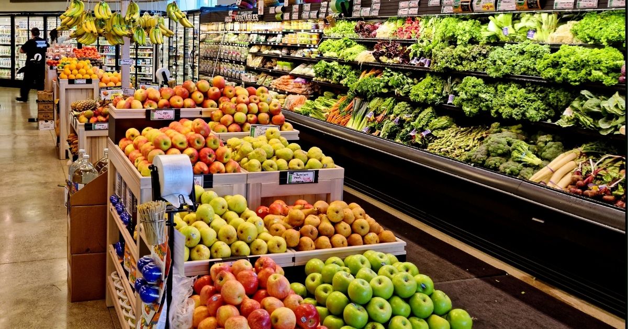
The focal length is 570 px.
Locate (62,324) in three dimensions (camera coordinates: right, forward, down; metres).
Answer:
(-1.57, 3.58, 1.00)

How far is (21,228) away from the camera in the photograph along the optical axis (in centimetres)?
533

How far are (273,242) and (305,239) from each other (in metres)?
0.16

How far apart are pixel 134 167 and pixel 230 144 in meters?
0.77

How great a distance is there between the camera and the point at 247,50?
11.5 metres

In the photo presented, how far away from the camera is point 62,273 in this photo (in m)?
4.39

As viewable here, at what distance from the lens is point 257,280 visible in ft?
7.53

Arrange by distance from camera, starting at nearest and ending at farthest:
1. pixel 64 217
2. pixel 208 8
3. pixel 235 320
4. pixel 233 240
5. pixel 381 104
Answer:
pixel 235 320 < pixel 233 240 < pixel 64 217 < pixel 381 104 < pixel 208 8

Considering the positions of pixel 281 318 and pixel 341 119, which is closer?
pixel 281 318

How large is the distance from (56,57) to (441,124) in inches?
296

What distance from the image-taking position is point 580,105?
15.0 feet

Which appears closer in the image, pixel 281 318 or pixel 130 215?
pixel 281 318

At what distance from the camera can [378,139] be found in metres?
6.32

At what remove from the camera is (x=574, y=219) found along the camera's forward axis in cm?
394

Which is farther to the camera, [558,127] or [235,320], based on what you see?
[558,127]

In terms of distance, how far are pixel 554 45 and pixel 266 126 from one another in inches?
99.9

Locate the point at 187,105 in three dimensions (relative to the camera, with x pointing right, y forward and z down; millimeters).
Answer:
(-993, 4484, -465)

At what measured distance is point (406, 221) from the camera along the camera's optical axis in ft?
18.5

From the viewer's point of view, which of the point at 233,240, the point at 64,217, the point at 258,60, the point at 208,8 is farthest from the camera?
the point at 208,8

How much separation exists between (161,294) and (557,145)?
3.90 metres

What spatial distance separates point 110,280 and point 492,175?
3.04 m

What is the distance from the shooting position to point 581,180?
426cm

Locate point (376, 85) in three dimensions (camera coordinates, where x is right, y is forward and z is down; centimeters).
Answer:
(77, 707, -97)
